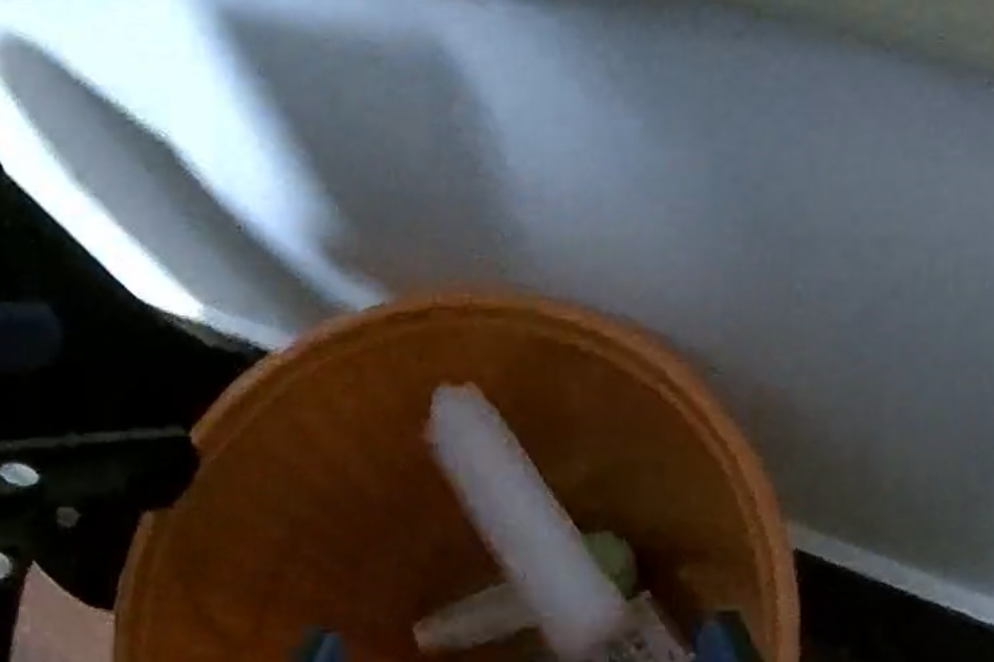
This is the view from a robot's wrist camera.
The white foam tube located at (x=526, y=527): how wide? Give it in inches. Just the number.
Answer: 1.2
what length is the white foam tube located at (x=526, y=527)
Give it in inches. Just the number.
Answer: 4.6
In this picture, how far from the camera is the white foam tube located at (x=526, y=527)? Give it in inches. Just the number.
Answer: 11.8
